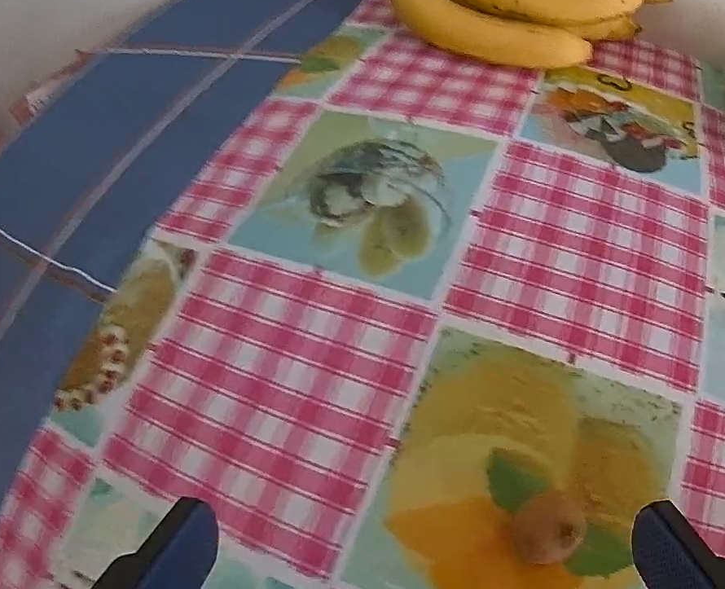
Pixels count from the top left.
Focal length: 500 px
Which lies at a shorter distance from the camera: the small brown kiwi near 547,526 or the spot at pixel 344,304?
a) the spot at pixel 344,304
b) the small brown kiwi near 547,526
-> b
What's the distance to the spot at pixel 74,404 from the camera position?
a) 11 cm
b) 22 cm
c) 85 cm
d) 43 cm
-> b
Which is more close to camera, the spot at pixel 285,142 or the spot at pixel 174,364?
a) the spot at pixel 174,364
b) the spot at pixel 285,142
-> a
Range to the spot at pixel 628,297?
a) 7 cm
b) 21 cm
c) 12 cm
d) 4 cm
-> b
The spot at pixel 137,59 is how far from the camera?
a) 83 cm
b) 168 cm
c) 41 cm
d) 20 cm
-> c
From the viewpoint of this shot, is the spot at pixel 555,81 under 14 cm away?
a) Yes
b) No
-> b
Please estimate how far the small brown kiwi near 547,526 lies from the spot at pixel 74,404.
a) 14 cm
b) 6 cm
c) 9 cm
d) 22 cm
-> d
